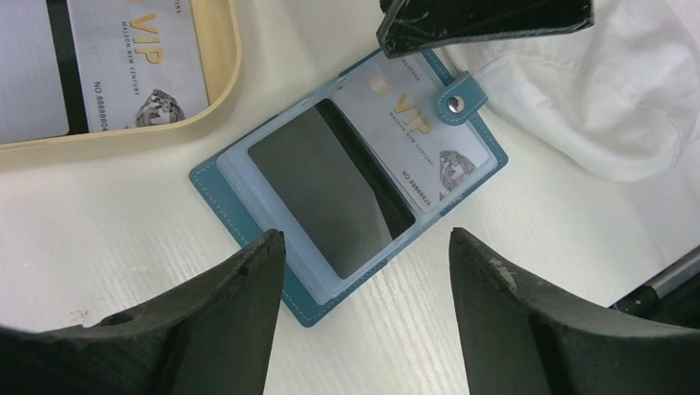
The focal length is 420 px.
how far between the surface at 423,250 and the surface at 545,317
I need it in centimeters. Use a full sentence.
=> The surface at 545,317 lies at a distance from the surface at 423,250 of about 17.3 centimeters.
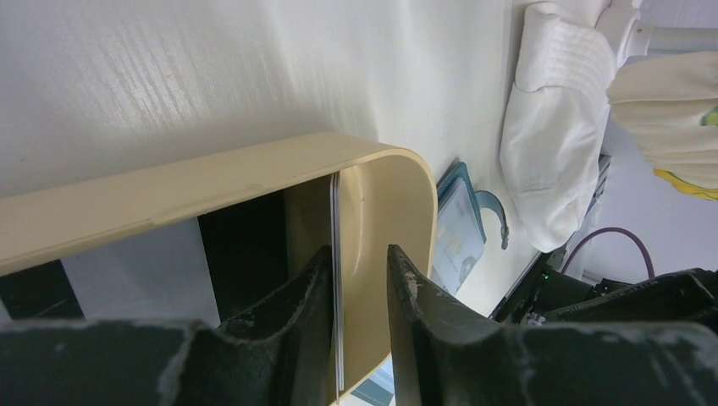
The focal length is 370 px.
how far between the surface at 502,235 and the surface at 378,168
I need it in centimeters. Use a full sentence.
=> The surface at 378,168 lies at a distance from the surface at 502,235 of about 22.9 centimeters.
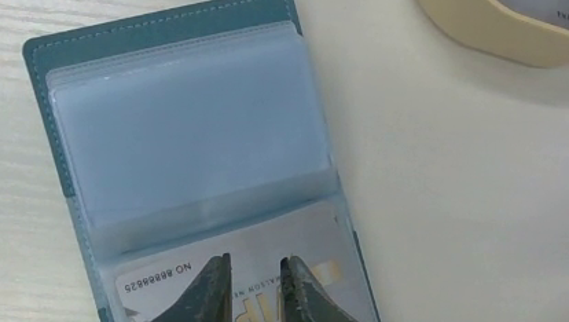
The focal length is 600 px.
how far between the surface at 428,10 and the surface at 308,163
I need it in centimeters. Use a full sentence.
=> The surface at 308,163 lies at a distance from the surface at 428,10 of about 8.3 centimeters.
